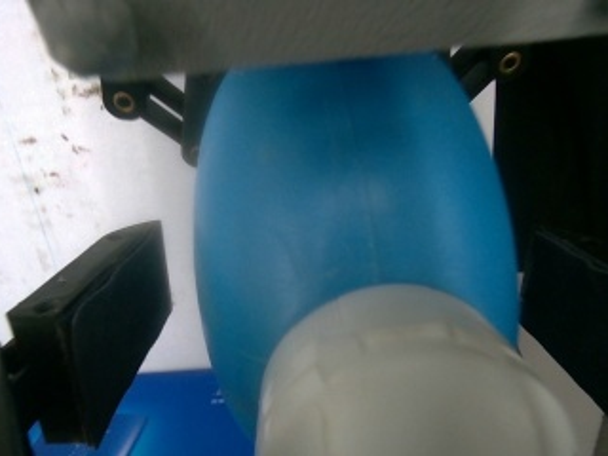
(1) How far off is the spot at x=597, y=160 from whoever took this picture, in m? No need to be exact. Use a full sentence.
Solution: The spot at x=597, y=160 lies at roughly 0.34 m from the camera.
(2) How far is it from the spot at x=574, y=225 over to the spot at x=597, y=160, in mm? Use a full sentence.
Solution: The estimated distance from the spot at x=597, y=160 to the spot at x=574, y=225 is 65 mm.
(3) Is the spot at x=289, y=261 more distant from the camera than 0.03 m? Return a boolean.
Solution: true
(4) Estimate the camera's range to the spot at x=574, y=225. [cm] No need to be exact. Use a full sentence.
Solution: The spot at x=574, y=225 lies at roughly 38 cm from the camera.
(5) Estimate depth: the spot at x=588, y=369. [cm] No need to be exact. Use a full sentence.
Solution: Measured from the camera, the spot at x=588, y=369 is 8 cm away.
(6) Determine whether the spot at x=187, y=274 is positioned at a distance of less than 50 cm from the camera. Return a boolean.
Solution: true
